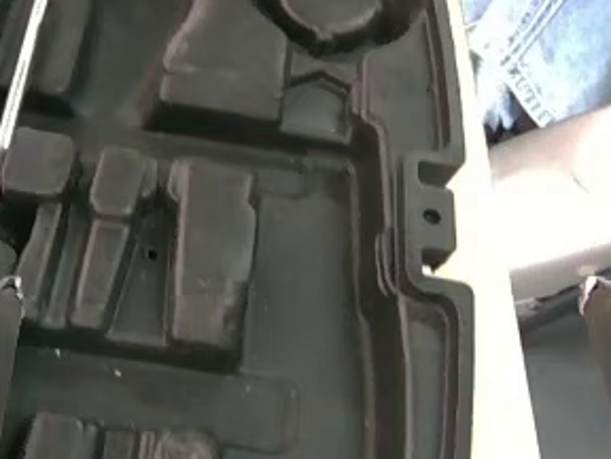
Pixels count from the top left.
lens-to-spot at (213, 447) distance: 18.1 centimetres
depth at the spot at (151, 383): 20.0 centimetres
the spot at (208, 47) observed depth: 23.9 centimetres
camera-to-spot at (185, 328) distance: 19.6 centimetres
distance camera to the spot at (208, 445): 18.1 centimetres
